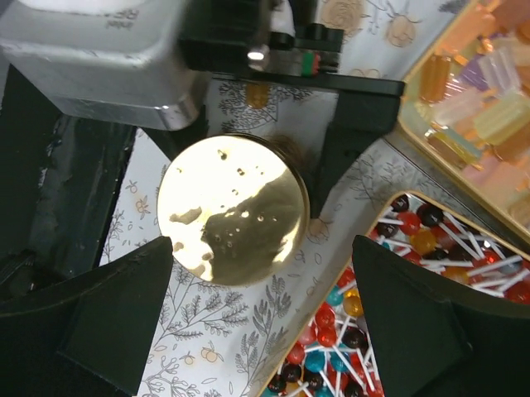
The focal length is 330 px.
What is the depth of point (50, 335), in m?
0.065
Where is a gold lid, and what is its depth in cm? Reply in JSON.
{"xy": [233, 210], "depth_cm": 16.9}
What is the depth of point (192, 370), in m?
0.264
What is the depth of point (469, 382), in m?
0.066
